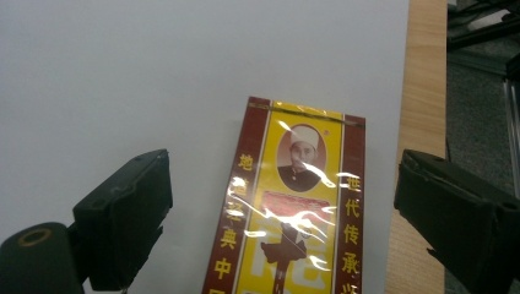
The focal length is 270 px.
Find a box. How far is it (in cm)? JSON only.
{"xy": [287, 245], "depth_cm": 10.4}
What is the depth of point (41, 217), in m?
0.127
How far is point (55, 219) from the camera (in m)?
0.127
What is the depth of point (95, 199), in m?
0.064
